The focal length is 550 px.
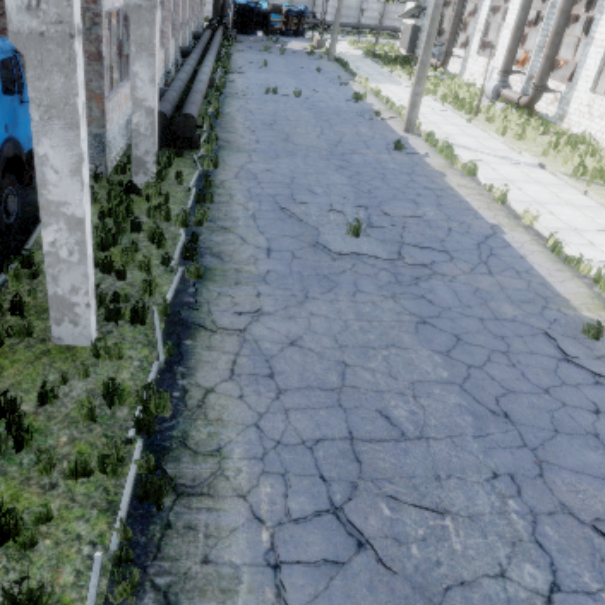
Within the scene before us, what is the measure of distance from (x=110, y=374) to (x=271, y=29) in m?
55.7

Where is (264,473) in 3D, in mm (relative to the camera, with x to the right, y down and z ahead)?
(-483, 2004, 6524)

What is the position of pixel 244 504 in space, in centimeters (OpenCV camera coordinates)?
(-68, 222, 610)

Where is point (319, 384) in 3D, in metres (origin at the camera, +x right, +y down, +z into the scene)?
(0.20, 1.18, 8.11)

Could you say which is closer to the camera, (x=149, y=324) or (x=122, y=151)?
(x=149, y=324)

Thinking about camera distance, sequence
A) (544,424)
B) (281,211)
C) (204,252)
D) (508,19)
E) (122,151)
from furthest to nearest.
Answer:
(508,19) > (122,151) > (281,211) > (204,252) > (544,424)

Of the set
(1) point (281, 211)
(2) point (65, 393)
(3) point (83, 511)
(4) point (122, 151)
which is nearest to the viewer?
(3) point (83, 511)

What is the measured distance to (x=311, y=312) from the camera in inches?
385

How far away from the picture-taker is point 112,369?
25.1 ft

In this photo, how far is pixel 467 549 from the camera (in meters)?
6.16

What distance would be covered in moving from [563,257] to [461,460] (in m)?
7.99

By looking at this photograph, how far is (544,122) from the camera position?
2709 cm

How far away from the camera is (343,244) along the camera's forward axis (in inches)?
487

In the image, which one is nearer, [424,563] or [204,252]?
[424,563]

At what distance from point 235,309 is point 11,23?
5410 mm

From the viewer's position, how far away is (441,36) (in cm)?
4553

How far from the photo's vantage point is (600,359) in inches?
390

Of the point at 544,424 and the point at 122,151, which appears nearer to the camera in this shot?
the point at 544,424

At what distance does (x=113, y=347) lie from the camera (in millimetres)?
7825

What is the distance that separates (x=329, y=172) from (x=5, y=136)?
32.3 ft

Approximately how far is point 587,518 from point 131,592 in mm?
5120

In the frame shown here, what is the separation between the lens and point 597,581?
6126 millimetres

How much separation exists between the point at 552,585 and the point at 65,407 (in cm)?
581
